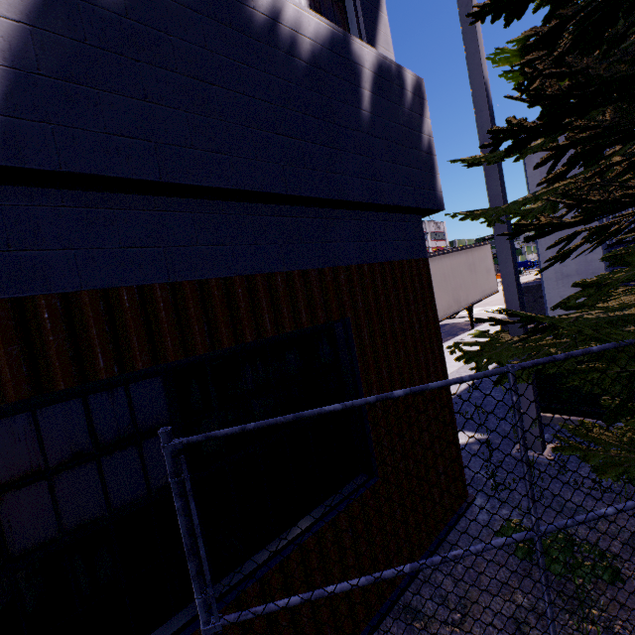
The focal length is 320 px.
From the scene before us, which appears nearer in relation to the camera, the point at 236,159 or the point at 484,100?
the point at 236,159

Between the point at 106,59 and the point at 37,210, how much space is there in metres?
0.81

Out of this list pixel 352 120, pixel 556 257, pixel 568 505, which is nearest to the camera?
pixel 352 120

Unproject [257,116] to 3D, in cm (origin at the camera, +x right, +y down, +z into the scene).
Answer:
(-40, -132, 209)

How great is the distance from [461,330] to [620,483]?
12773mm

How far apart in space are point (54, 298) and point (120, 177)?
656 millimetres

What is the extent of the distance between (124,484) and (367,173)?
286 cm

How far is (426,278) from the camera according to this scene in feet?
12.1

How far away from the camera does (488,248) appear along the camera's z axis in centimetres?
1689

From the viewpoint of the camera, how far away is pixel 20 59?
1.33 meters

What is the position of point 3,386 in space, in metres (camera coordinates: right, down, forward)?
(-1.34, 0.30, 1.36)

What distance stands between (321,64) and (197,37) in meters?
1.07

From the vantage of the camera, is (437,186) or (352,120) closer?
(352,120)

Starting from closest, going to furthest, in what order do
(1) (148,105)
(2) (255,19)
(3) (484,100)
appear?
(1) (148,105) → (2) (255,19) → (3) (484,100)

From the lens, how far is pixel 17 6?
52.9 inches

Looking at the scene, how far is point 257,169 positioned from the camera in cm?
206

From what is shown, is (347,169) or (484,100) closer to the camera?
(347,169)

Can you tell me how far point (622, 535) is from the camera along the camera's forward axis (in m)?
3.04

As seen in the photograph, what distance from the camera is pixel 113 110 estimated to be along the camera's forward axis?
1546 mm

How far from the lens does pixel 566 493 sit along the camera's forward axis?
3.65m

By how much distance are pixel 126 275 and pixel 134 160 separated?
1.91ft

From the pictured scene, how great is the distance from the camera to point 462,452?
4816 mm

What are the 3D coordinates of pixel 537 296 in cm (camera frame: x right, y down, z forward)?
(559, -54, 808)
